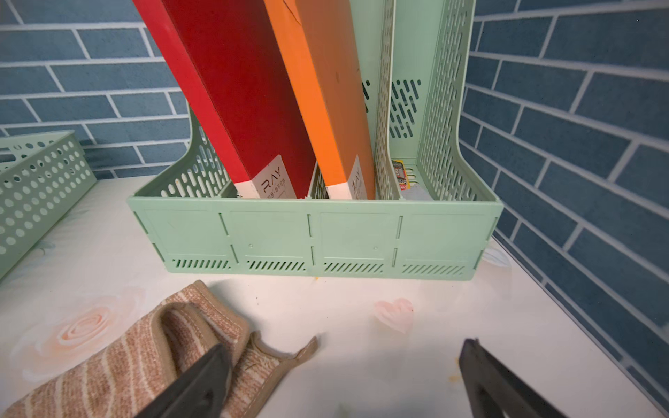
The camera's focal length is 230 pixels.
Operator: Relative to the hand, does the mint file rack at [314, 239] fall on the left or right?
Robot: left
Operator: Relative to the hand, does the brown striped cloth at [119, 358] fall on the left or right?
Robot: left
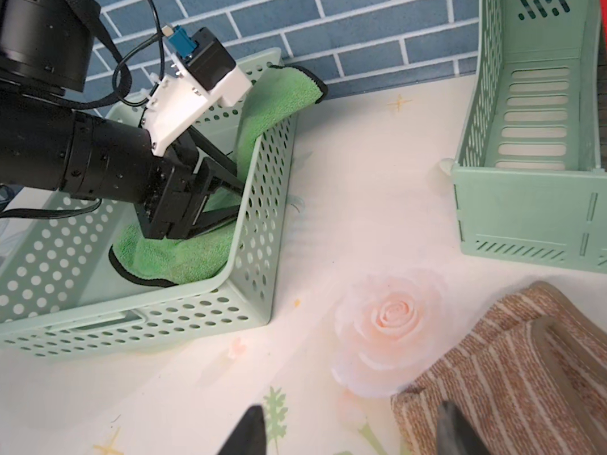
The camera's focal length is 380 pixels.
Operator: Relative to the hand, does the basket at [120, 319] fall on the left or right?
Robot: left
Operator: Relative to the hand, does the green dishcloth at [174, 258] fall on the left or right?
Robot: left
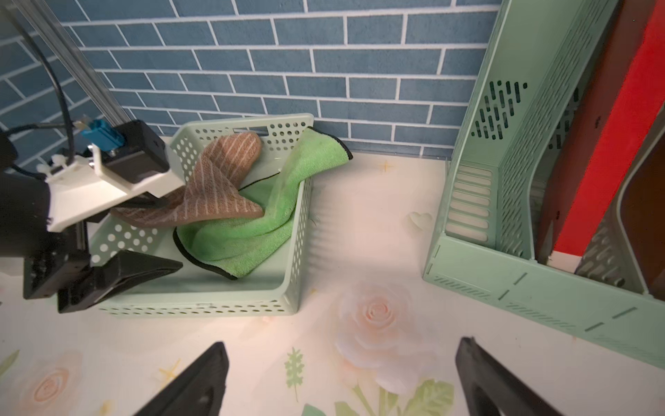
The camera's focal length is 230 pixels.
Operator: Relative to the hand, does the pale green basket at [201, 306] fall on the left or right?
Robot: left
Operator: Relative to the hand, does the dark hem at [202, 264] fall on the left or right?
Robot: left
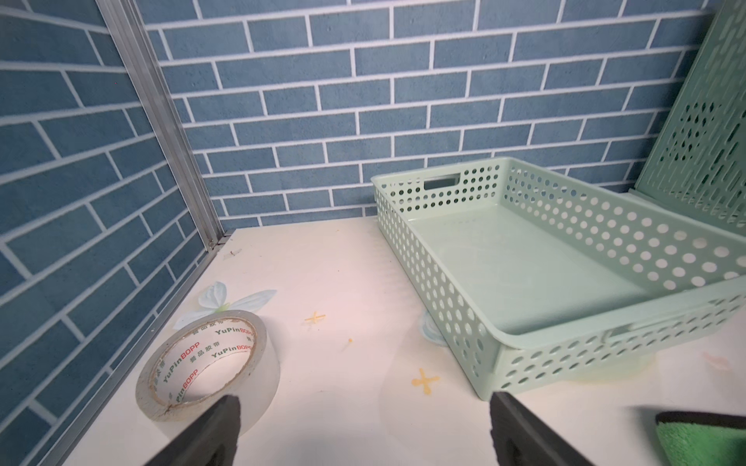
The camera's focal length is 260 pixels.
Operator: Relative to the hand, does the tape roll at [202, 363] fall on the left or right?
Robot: left
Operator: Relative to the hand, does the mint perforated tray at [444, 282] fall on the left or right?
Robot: right
